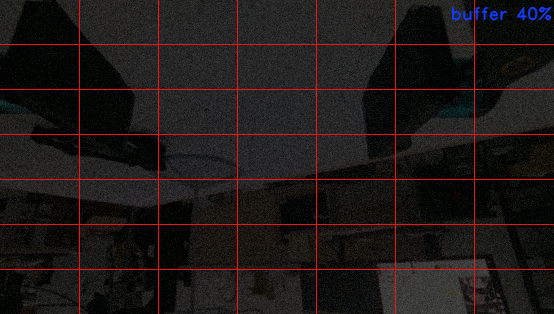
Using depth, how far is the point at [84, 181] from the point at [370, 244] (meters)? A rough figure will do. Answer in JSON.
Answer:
{"estimate_m": 2.3}
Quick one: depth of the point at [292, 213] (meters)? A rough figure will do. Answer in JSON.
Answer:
{"estimate_m": 3.0}
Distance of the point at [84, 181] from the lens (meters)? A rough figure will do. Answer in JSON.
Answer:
{"estimate_m": 0.5}
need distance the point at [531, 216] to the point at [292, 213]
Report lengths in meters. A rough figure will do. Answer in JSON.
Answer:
{"estimate_m": 2.0}
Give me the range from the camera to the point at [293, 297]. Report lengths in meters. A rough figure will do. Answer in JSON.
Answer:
{"estimate_m": 2.9}
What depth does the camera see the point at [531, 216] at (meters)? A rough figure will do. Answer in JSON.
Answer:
{"estimate_m": 2.2}
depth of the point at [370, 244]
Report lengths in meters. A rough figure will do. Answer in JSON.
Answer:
{"estimate_m": 2.4}
